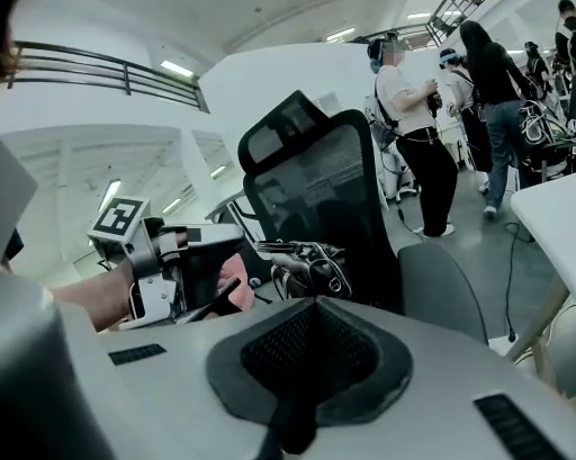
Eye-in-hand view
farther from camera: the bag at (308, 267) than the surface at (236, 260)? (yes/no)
no
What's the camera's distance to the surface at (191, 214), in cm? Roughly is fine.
Close to 493 centimeters.
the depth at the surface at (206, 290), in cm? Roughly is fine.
Approximately 21 centimeters.
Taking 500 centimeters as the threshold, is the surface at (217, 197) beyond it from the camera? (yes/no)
no
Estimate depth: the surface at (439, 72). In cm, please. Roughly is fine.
Depth: 136 centimeters.
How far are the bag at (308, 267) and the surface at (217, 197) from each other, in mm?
They're about 2233 millimeters apart.
